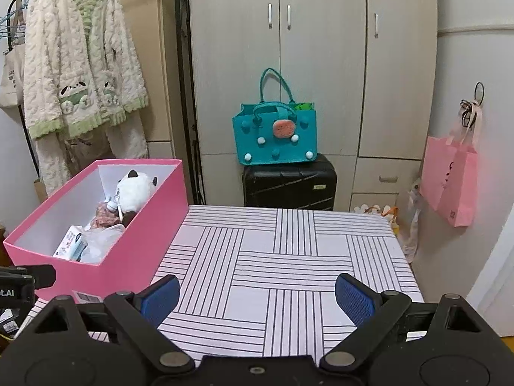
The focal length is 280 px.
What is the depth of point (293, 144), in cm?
98.8
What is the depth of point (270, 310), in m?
0.347
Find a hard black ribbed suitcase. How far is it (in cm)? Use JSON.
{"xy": [306, 184], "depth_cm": 101.4}
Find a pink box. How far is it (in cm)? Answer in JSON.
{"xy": [130, 264], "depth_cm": 32.5}
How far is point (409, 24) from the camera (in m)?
0.826
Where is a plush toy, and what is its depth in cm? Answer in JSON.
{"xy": [134, 189], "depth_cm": 43.1}
